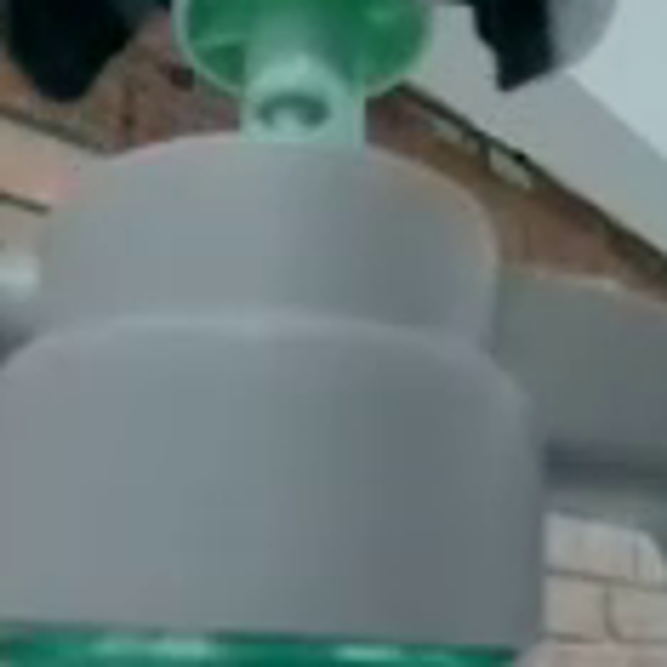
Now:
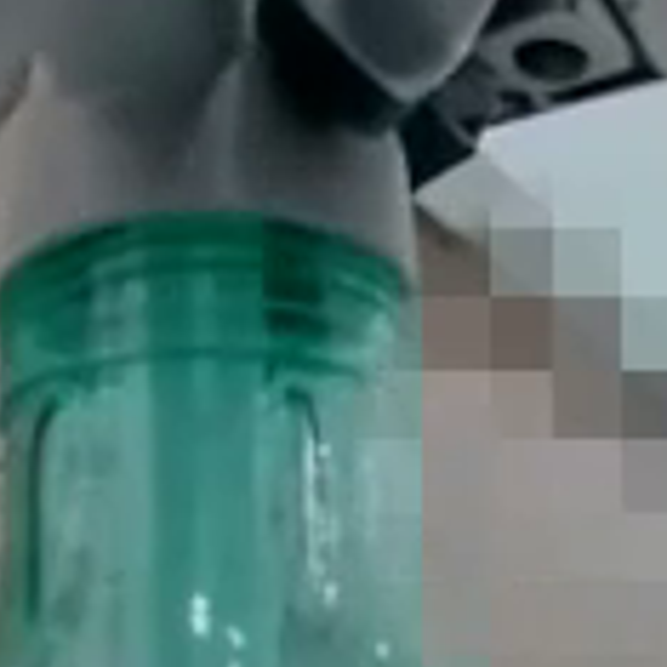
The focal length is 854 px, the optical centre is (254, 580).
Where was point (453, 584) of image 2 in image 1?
[608, 617]
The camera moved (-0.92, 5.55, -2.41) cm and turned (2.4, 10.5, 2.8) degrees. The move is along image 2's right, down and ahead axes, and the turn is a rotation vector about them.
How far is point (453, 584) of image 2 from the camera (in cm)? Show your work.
Match in image 1: (608, 617)
Lens distortion: too large to triangulate
Estimated depth ~ 90.3 cm
